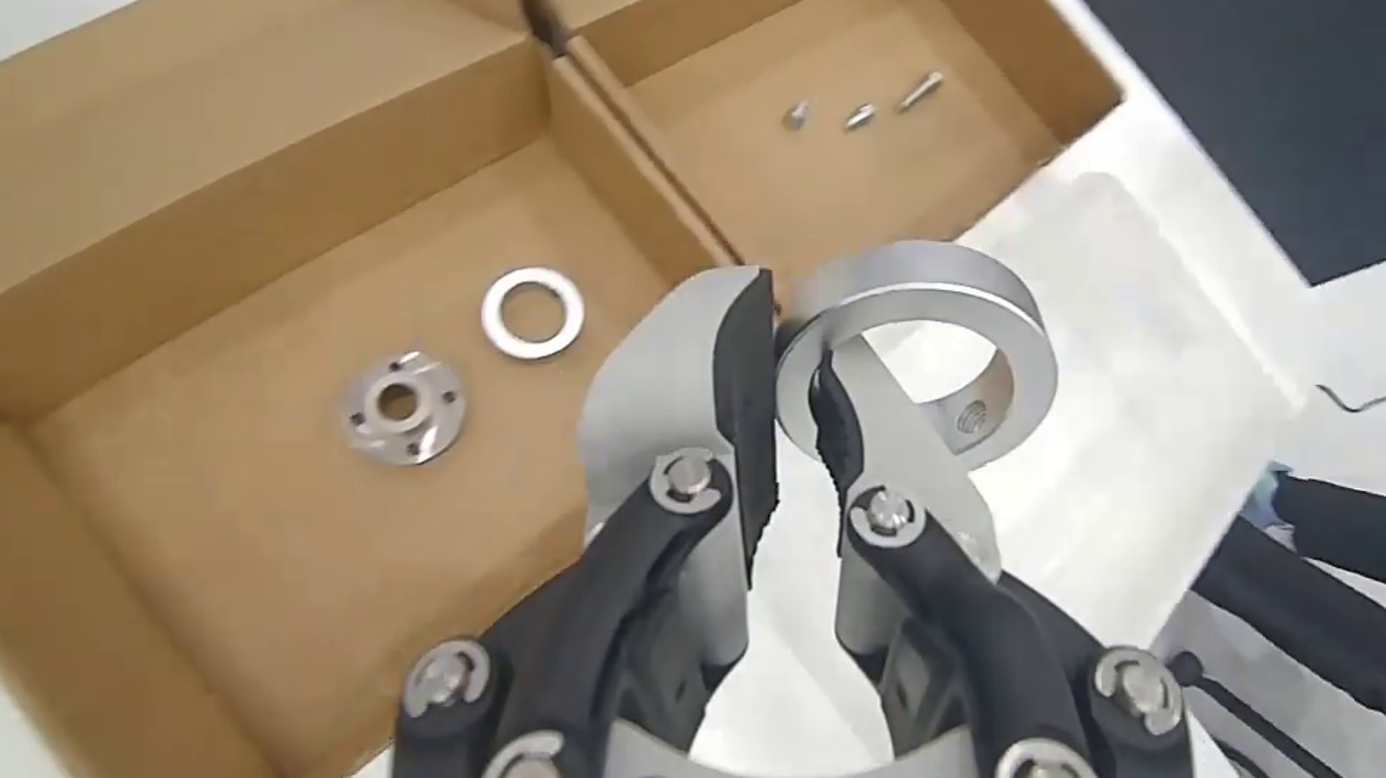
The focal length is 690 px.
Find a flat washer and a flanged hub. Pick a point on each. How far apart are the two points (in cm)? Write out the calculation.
Flat washer: at (535, 312), depth: about 37.5 cm
Flanged hub: at (401, 419), depth: about 33.5 cm
Offset across the image: about 7.6 cm
Depth offset = 37.5 - 33.5 = 4.0 cm
Distance = sqrt(offset across the image^2 + depth offset^2) = sqrt(7.6^2 + 4.0^2) = 8.6 cm
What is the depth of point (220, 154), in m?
0.301
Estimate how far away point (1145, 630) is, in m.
0.442
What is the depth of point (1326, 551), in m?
1.215
